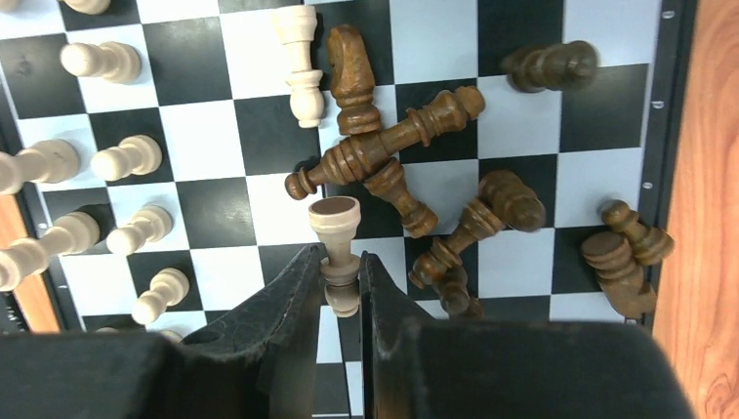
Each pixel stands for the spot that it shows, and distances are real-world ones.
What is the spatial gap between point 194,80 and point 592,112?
0.16 metres

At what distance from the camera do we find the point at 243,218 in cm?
18.1

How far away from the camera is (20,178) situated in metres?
0.15

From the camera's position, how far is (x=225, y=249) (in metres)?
0.19

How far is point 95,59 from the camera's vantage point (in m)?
0.14

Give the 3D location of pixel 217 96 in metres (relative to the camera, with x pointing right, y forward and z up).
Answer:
(-0.061, 0.166, 0.045)

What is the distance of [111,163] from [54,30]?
0.06m

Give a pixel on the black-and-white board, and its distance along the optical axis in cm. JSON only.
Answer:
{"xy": [434, 35], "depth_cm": 15.7}

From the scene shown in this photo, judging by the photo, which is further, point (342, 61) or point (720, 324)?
point (720, 324)

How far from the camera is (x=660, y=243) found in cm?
16.3

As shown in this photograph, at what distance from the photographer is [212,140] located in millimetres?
171

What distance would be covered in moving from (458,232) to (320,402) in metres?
0.12

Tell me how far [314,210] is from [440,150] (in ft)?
0.21

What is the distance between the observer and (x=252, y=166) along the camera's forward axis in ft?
0.57

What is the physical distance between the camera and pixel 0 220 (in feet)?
0.67

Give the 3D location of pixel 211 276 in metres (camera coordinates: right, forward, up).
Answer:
(-0.073, 0.190, -0.031)

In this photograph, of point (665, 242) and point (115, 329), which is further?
point (115, 329)

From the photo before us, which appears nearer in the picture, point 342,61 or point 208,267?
point 342,61
